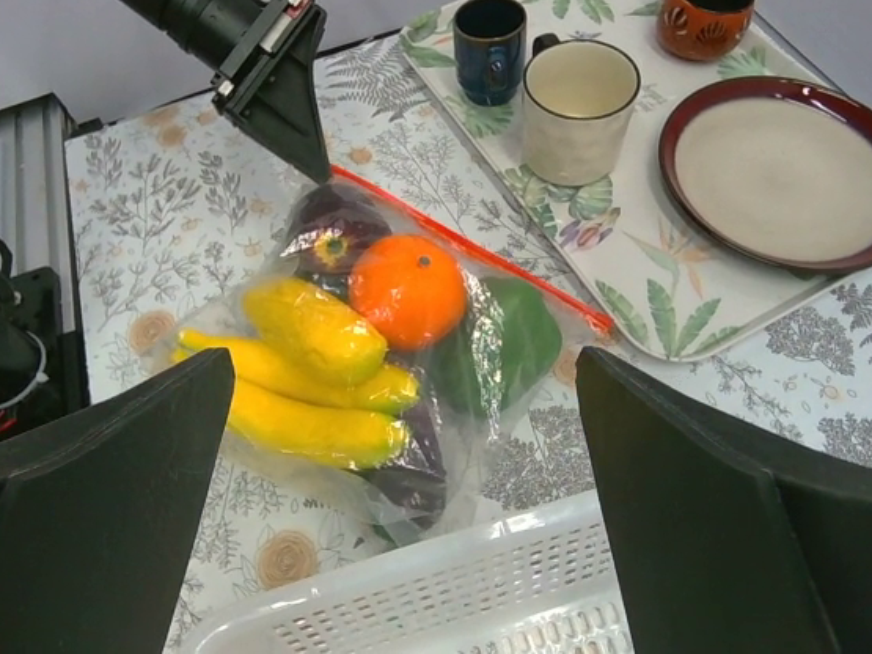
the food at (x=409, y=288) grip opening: 73 mm
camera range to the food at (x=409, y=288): 375 mm
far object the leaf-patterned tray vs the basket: the leaf-patterned tray
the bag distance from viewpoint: 376 mm
